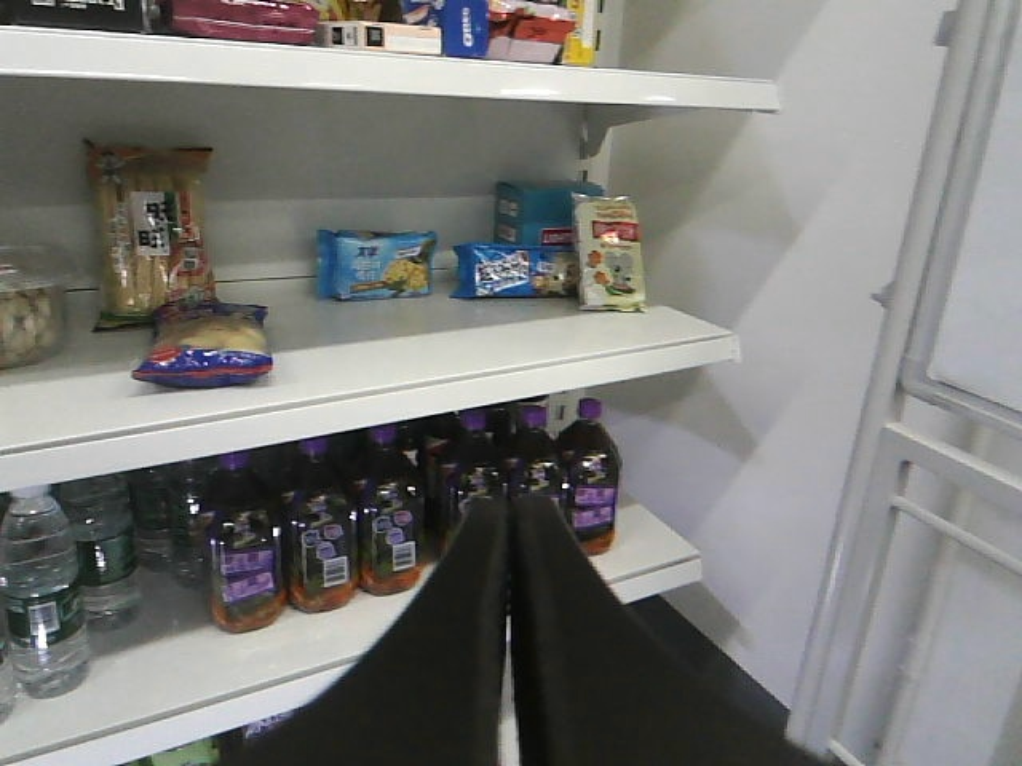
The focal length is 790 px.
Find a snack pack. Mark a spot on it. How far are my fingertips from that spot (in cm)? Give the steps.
Where the fingertips would meet: at (511, 554), depth ≈ 12.0 cm
Snack pack: at (495, 270), depth ≈ 105.1 cm
Forward = object depth − fingertip depth = 105.1 − 12.0 = 93.1 cm
Right of the fingertips ≈ -2.0 cm
Down from the fingertips ≈ -14.8 cm
Distance = √(forward² + right² + down²) = √(93.1² + (-2.0)² + (-14.8)²) = 94.3 cm
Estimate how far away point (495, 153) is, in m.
1.142
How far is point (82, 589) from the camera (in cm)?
77.3
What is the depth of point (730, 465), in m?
1.278
